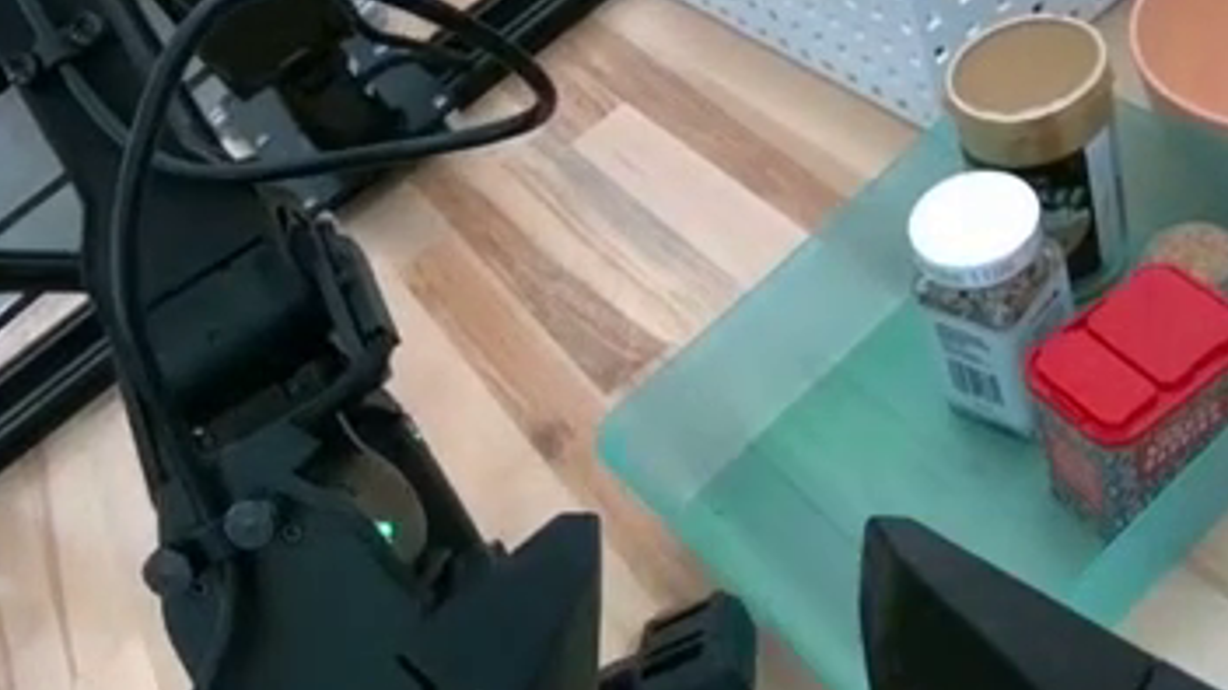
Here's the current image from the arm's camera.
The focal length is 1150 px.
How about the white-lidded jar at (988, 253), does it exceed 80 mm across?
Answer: no
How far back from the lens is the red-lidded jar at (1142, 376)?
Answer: approximately 367 mm
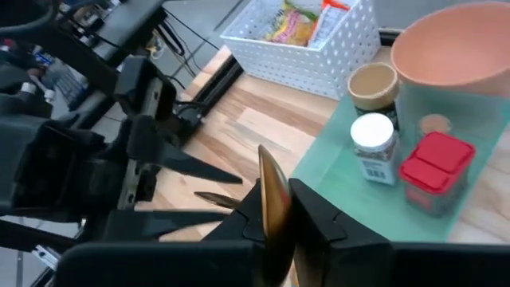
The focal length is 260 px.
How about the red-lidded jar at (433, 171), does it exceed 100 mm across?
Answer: no
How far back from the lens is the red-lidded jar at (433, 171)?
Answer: approximately 263 mm
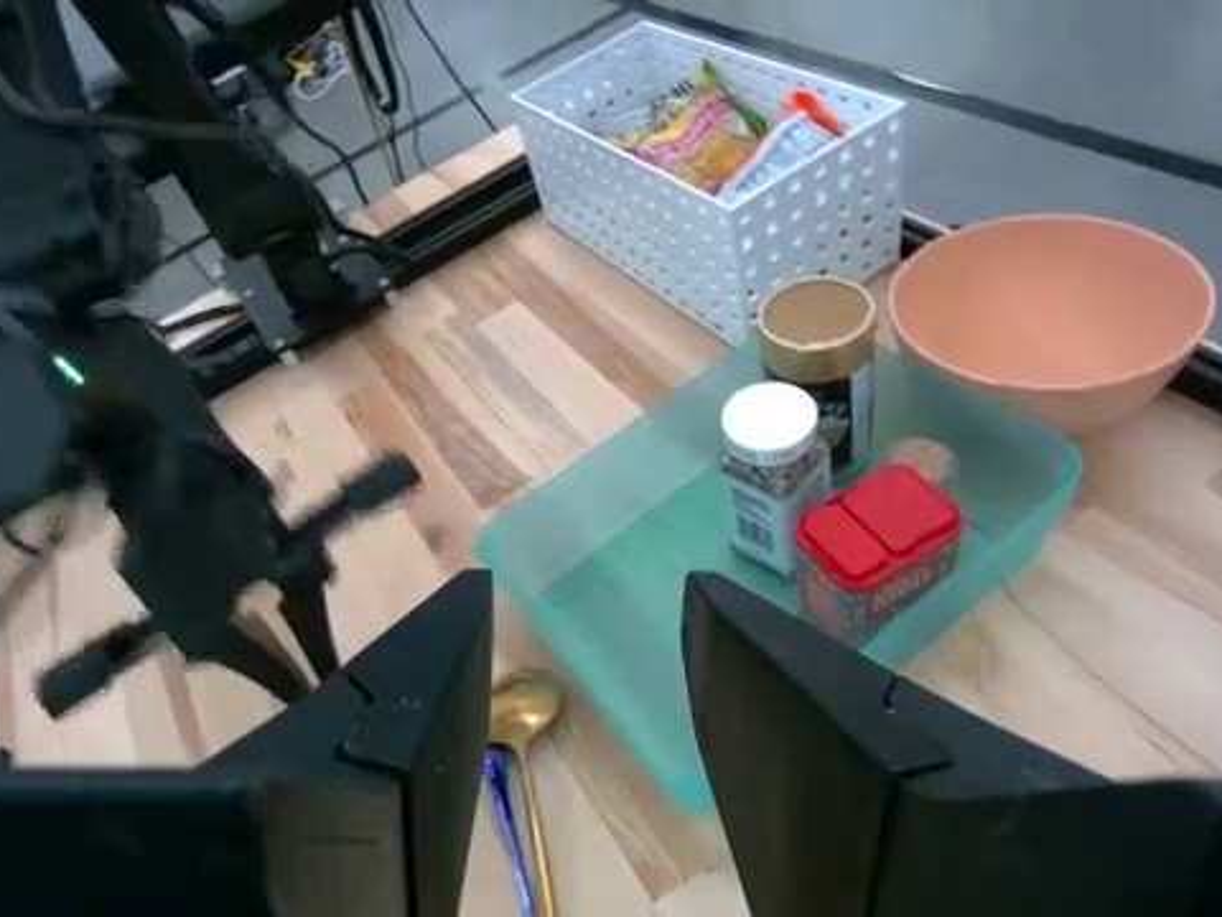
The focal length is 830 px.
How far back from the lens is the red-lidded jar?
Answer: approximately 371 mm
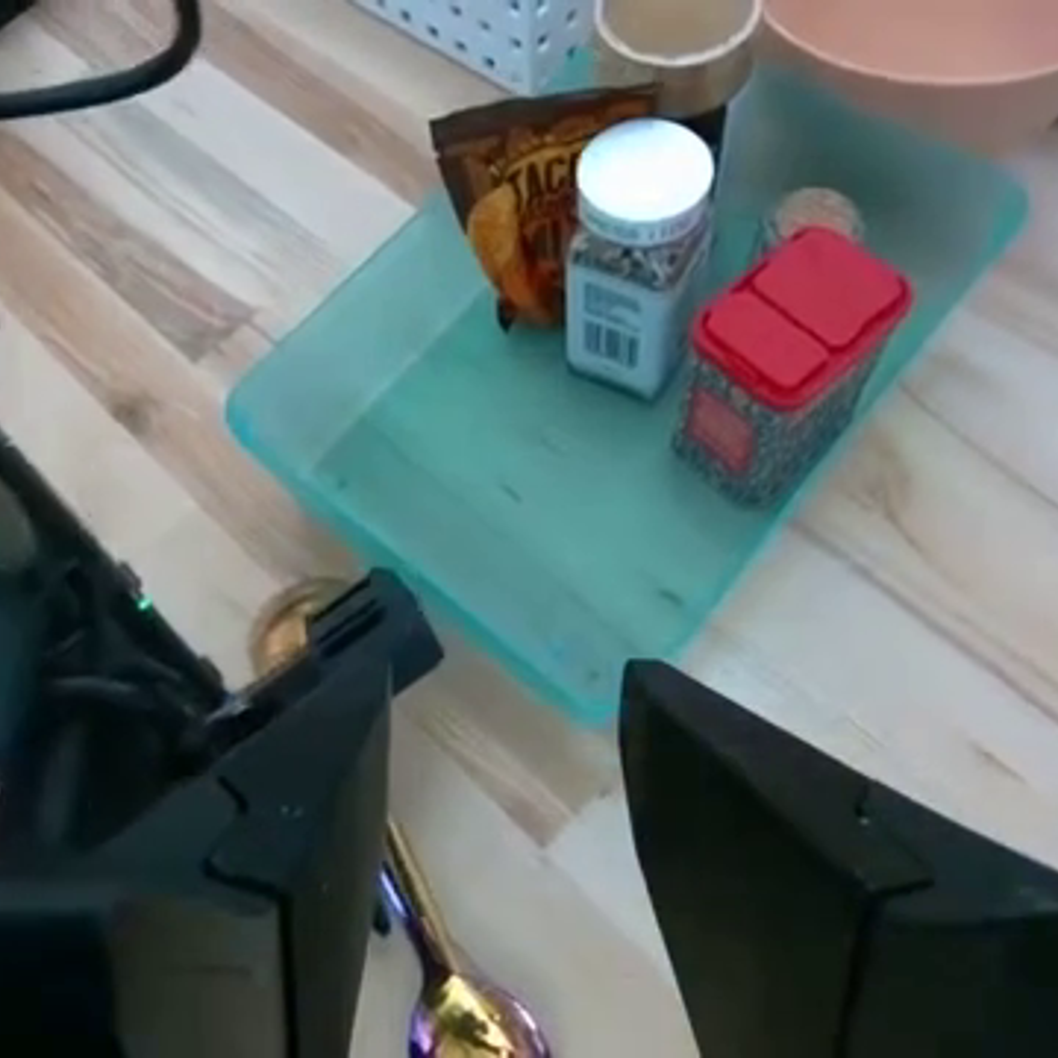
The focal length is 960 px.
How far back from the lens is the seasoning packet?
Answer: approximately 331 mm
